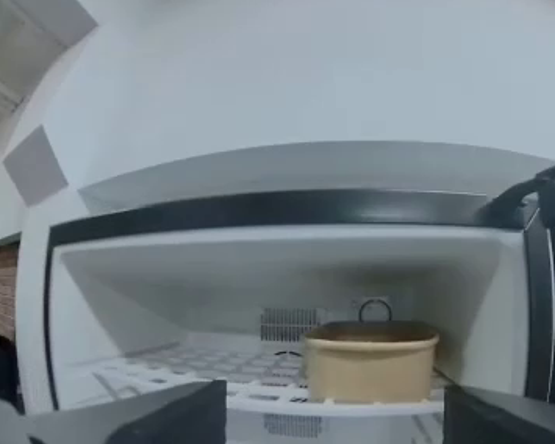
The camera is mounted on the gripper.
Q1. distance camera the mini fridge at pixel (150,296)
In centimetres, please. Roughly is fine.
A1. 31

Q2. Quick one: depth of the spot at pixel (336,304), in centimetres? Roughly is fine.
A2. 30

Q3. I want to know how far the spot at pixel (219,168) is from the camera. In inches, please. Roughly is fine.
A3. 24

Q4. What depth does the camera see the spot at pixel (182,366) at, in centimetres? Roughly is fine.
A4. 23

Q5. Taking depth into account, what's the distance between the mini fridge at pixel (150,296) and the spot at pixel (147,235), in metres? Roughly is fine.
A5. 0.19

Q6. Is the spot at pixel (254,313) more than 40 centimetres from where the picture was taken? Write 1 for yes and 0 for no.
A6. 0

